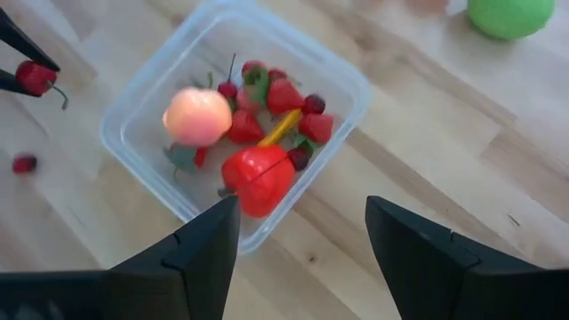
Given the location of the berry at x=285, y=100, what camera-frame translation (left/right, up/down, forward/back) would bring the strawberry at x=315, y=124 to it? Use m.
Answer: left 0.026, then up 0.021, then forward 0.003
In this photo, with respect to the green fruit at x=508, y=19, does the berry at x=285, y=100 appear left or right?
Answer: left
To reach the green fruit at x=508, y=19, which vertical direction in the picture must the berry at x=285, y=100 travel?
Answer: up
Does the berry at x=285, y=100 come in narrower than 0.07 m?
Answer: Yes.
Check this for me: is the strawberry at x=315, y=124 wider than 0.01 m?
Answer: Yes.
